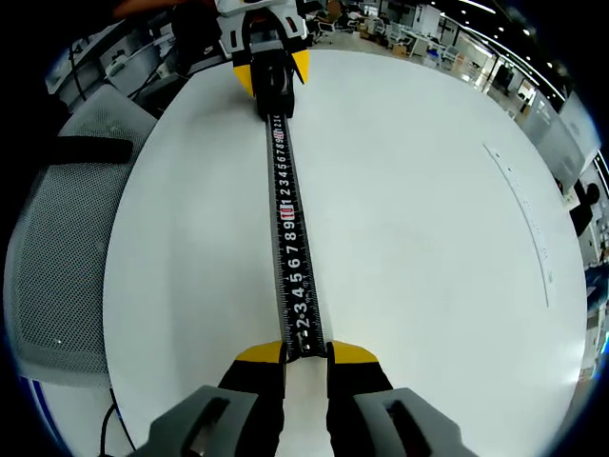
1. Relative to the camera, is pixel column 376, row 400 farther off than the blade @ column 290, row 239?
No.
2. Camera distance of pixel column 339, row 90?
Its depth is about 23.8 centimeters.
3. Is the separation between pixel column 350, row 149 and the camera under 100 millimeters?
No.
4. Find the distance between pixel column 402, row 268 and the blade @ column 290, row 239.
Straight line: 8.9 centimeters.
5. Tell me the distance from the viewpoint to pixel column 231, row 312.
13.3 centimeters from the camera.
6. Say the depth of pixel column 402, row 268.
14.5 centimeters.
